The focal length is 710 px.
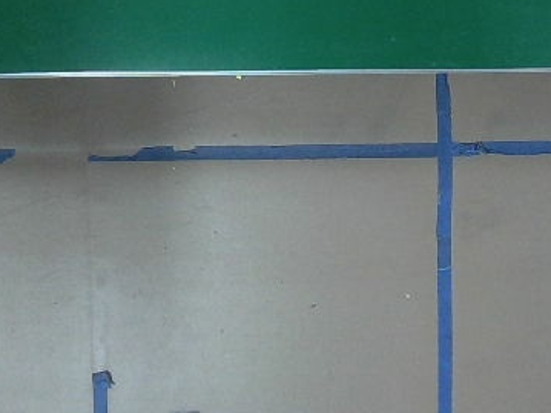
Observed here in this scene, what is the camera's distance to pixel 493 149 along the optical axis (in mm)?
486

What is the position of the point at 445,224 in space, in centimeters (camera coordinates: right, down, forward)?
(12.1, 1.3, 49.7)

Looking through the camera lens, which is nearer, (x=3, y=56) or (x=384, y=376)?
(x=3, y=56)

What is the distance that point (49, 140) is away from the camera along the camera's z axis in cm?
52.3

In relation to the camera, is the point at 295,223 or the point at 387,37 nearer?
the point at 387,37

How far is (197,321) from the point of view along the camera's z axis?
52.7cm

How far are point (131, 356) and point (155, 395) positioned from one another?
33 millimetres

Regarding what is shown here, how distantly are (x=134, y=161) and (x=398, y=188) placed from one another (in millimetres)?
188

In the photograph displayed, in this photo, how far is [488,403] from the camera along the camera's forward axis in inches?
20.01

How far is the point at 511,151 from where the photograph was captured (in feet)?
1.590

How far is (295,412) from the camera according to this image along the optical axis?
526 mm

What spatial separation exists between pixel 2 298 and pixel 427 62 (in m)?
0.347

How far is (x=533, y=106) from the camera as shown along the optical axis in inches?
18.85

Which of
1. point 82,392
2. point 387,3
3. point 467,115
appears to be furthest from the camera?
point 82,392

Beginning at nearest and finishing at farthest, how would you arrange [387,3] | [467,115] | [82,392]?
[387,3], [467,115], [82,392]

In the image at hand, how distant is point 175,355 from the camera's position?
1.745 ft

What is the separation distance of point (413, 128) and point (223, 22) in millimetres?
154

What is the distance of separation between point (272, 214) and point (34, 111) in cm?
18.2

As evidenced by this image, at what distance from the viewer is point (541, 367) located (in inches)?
19.71

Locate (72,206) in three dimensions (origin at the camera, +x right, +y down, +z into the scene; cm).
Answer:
(-14.3, -0.1, 52.7)

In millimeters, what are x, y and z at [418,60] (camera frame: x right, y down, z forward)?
(84, -87, 412)

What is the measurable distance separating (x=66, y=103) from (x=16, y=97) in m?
0.036

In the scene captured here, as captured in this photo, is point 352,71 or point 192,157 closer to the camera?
point 352,71
